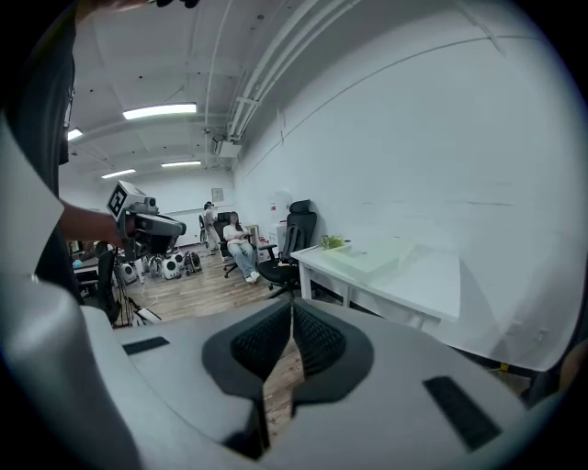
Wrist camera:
[INFO] camera depth of the spot at pixel [210, 161]: 418 cm
[INFO] nearest pick (the spot at pixel [189, 222], the spot at pixel [302, 269]): The spot at pixel [302, 269]
[INFO] the spot at pixel [354, 166] distance from lens: 107 cm
